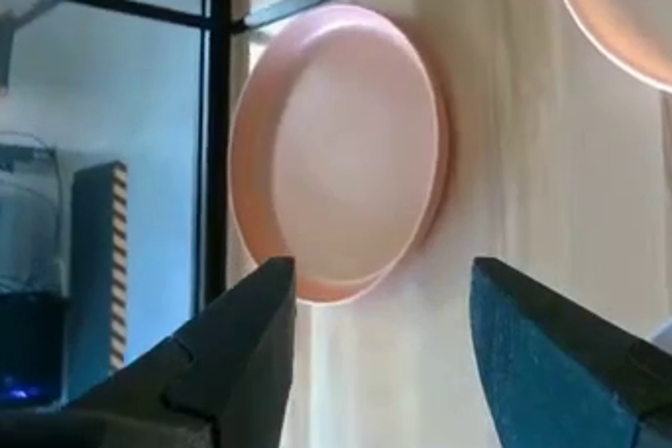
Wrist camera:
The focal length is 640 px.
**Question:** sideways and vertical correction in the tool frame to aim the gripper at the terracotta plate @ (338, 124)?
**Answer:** left 0.007 m, down 0.055 m

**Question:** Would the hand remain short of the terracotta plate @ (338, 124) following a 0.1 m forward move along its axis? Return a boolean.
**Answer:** true

